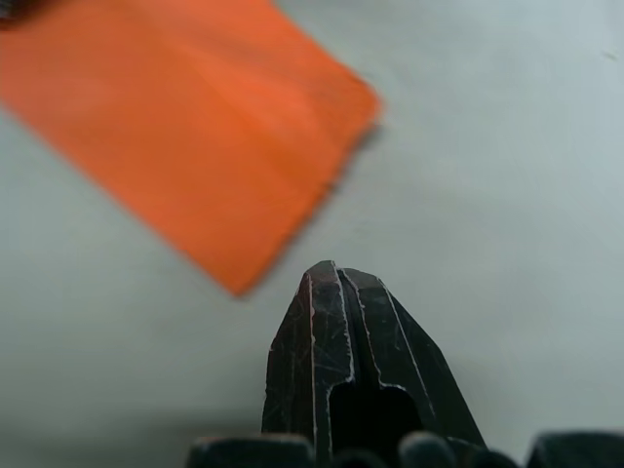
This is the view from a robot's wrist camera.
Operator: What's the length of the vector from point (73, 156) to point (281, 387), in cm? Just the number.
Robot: 8.5
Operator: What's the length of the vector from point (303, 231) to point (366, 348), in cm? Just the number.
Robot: 5.4
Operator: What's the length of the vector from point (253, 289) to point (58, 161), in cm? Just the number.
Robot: 6.2
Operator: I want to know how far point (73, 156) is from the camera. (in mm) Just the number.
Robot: 102
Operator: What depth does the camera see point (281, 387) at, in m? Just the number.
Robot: 0.062
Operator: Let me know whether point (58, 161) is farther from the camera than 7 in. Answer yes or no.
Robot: no
